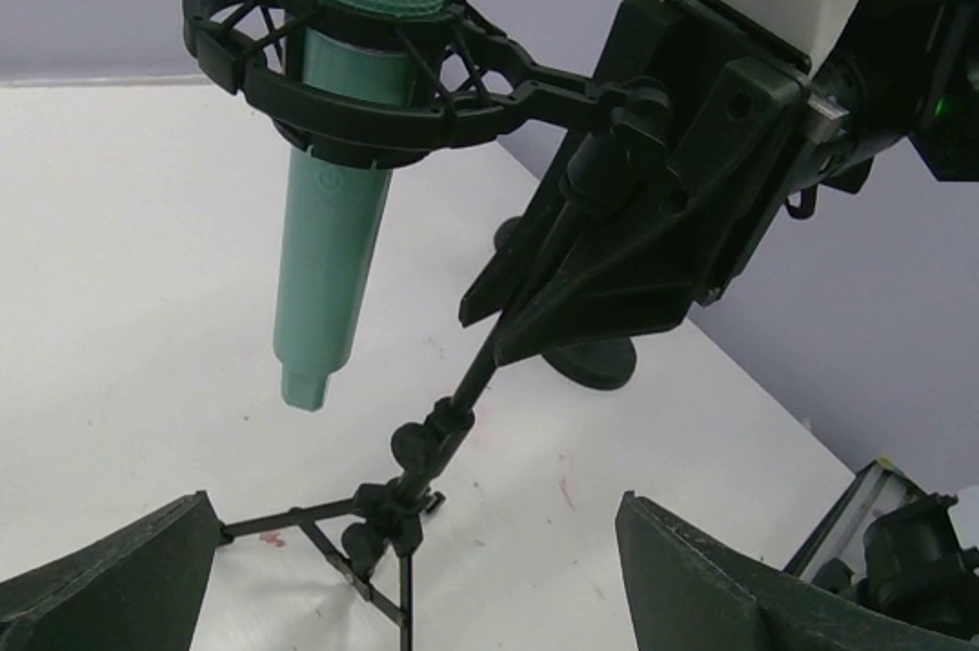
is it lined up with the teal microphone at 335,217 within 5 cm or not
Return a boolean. true
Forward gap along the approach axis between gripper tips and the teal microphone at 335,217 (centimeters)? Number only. 11.6
